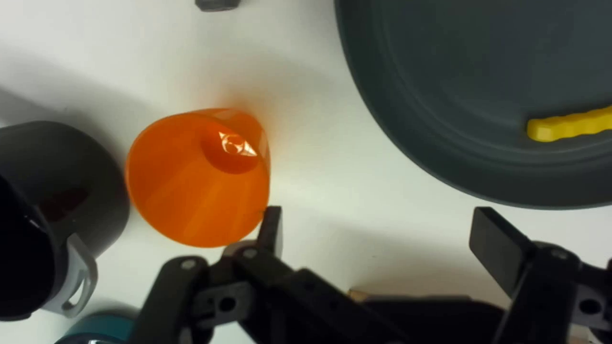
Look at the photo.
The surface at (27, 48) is 0 millimeters above the table.
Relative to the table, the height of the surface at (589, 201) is 55 millimeters.
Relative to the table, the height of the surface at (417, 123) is 40 millimeters.
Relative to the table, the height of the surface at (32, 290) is 64 millimeters.
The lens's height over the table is 237 millimeters.
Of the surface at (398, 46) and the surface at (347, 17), the surface at (398, 46) is lower.
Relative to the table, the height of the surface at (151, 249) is 0 millimeters.
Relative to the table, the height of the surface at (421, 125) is 39 millimeters.
